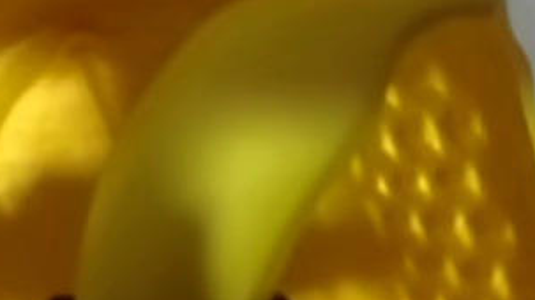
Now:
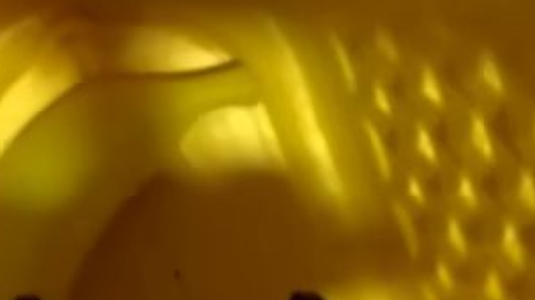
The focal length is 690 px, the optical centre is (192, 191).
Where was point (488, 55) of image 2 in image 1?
[433, 62]
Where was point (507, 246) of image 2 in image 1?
[459, 232]
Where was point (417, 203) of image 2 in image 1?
[384, 198]
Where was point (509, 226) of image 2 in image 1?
[459, 214]
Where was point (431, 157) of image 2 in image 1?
[393, 155]
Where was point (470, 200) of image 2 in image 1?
[427, 194]
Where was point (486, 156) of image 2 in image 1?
[437, 151]
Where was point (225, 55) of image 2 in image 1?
hidden
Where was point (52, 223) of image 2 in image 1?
[58, 214]
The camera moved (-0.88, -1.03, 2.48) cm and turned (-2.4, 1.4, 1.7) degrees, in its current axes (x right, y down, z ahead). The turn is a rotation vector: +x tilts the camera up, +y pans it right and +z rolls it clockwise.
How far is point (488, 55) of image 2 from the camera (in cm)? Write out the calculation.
Match in image 1: (433, 62)
Lens distortion: too large to triangulate
Depth ≈ 13.6 cm
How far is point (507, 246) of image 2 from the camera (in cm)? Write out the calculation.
Match in image 1: (459, 232)
Lens distortion: too large to triangulate
Depth ≈ 15.3 cm
